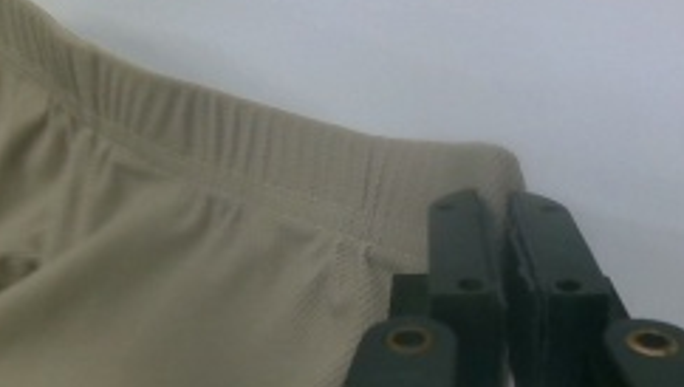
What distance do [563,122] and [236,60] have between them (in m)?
0.147

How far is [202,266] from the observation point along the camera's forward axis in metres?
0.185

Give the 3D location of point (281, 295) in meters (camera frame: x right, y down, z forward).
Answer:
(-0.016, 0.028, 0.171)

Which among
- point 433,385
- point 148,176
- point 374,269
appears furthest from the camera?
point 148,176

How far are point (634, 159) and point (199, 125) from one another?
0.138 metres

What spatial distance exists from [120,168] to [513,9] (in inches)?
6.66

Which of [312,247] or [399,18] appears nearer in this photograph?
[312,247]

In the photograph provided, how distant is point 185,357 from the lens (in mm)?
172

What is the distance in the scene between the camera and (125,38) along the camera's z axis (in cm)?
31.6

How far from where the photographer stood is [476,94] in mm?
229

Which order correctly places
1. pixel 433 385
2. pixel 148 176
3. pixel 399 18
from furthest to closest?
pixel 399 18 > pixel 148 176 > pixel 433 385

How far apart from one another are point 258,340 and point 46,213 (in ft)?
0.311

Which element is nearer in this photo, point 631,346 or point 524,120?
point 631,346

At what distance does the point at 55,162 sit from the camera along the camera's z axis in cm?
22.6

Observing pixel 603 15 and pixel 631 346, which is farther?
pixel 603 15

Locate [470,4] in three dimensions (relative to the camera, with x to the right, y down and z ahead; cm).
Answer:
(5.8, -8.5, 27.0)

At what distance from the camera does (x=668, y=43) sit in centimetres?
22.3

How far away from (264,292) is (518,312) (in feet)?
0.334

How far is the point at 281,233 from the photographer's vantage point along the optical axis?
0.584 ft

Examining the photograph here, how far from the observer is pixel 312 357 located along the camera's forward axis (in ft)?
0.520

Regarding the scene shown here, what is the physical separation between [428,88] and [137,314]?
0.130m

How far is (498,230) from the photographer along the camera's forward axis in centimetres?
10.2

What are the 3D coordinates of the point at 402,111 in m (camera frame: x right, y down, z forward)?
(0.024, -0.031, 0.232)
